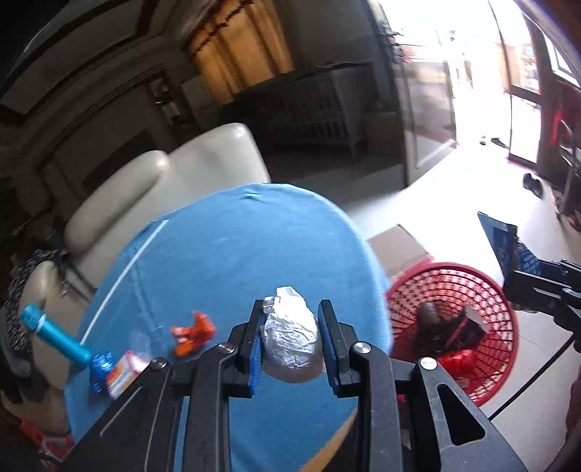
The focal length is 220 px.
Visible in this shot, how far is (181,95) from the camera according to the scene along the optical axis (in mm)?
3278

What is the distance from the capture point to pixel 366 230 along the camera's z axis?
122.0 cm

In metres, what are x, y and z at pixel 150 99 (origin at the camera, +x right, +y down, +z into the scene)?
(-2.832, -3.034, 3.081)

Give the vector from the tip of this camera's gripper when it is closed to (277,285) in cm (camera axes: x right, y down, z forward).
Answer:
(-1.8, 2.0, 20.4)

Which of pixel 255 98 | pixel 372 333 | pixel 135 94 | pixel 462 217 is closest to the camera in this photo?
pixel 372 333

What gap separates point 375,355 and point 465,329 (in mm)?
326

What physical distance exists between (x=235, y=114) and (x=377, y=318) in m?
4.299

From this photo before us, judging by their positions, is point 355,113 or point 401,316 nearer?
point 401,316

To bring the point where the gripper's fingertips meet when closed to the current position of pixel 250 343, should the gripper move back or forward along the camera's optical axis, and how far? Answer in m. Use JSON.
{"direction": "back", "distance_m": 0.049}

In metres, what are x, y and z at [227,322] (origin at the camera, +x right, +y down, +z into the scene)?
(-0.094, 0.110, 0.315)

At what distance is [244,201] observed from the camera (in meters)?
0.574

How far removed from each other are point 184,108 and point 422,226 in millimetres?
4698

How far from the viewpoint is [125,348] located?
33.8cm

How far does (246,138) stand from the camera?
85.2 cm

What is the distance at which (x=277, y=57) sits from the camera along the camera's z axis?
207.4 centimetres

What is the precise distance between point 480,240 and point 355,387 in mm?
1273

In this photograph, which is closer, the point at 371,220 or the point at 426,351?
the point at 426,351

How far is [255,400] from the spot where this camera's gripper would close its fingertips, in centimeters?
17.2

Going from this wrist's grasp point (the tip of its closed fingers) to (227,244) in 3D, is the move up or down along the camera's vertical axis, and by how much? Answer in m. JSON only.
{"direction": "up", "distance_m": 0.044}

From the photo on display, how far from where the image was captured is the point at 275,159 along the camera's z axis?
2.468 meters

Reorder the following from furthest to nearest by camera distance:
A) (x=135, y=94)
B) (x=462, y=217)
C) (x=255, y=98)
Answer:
1. (x=135, y=94)
2. (x=255, y=98)
3. (x=462, y=217)

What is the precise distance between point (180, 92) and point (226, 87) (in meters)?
1.055

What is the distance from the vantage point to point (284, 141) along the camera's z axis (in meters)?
2.330

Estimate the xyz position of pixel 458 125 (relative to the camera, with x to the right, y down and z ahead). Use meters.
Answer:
(1.727, -1.270, 1.513)

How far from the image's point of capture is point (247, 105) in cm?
228.3

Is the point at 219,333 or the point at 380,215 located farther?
the point at 380,215

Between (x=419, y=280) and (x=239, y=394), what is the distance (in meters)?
0.346
